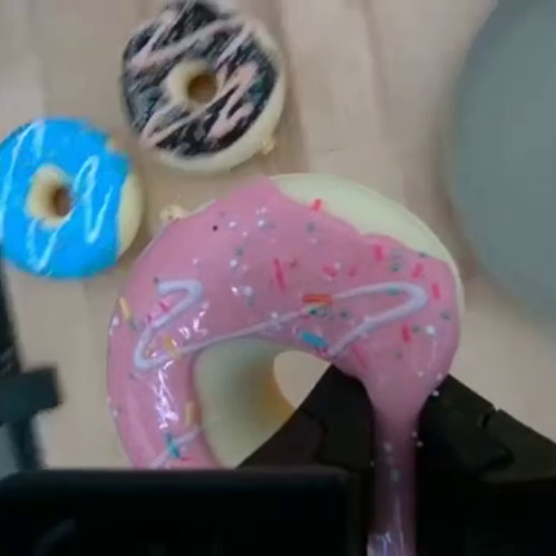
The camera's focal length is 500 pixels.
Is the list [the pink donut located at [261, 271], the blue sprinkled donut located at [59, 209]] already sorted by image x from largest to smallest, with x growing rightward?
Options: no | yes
yes
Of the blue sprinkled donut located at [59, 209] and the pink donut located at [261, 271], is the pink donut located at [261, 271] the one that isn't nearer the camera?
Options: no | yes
no
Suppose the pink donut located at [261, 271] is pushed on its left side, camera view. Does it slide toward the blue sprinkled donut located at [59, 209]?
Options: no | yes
no
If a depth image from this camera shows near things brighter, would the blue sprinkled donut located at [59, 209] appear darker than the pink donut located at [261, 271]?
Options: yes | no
yes
